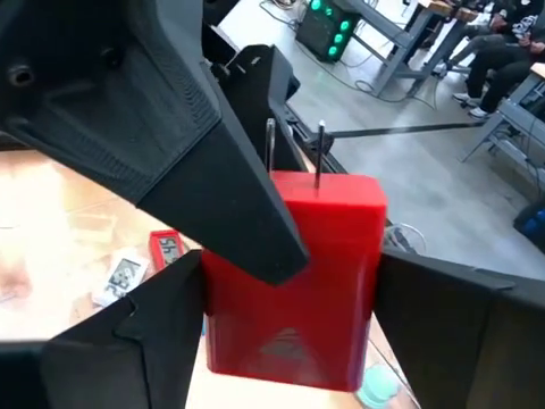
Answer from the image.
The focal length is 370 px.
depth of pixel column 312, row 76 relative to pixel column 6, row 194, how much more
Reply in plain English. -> Compared with pixel column 6, row 194, pixel column 312, row 76 is farther from the lens by 279.7 cm.
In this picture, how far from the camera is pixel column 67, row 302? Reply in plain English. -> In this image, the depth of pixel column 67, row 302 is roughly 36.5 cm.
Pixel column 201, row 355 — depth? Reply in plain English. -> The camera is separated from pixel column 201, row 355 by 37.9 cm.
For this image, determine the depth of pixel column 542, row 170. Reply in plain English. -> The camera is separated from pixel column 542, row 170 by 283.7 cm.
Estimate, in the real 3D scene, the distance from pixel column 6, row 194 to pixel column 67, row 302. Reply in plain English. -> The segment joining pixel column 6, row 194 and pixel column 67, row 302 has a length of 16.4 cm.
